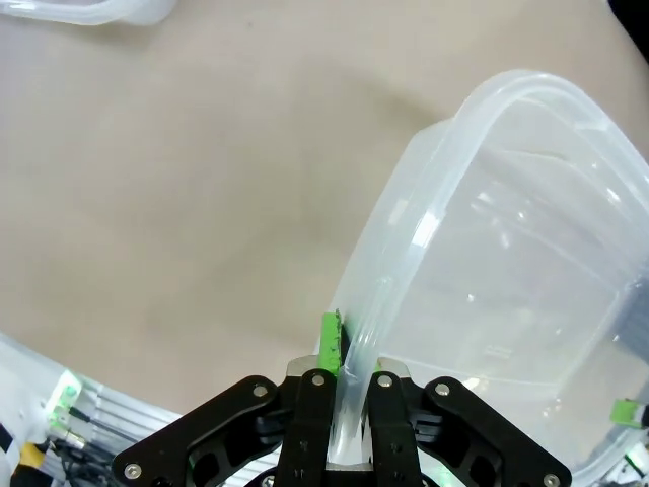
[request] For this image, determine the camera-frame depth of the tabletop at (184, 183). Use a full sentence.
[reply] In camera coordinates, the tabletop at (184, 183) has a depth of 25.6 centimeters.
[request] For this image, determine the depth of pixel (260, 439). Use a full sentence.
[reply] In camera coordinates, pixel (260, 439) has a depth of 10.0 centimeters.
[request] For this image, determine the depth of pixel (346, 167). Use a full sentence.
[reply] In camera coordinates, pixel (346, 167) has a depth of 27.5 centimeters.
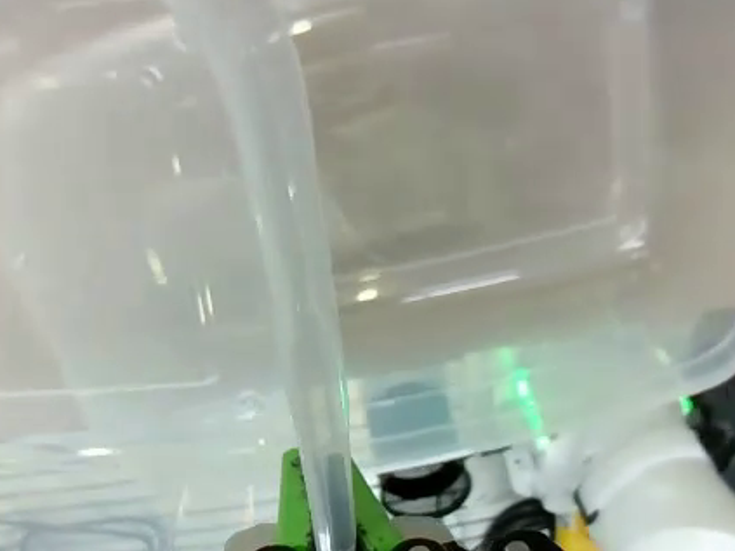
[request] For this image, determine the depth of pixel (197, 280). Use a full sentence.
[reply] In camera coordinates, pixel (197, 280) has a depth of 28.4 centimeters.
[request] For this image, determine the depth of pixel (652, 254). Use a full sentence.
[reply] In camera coordinates, pixel (652, 254) has a depth of 36.2 centimeters.
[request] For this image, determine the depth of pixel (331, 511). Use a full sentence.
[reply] In camera coordinates, pixel (331, 511) has a depth of 12.4 centimeters.
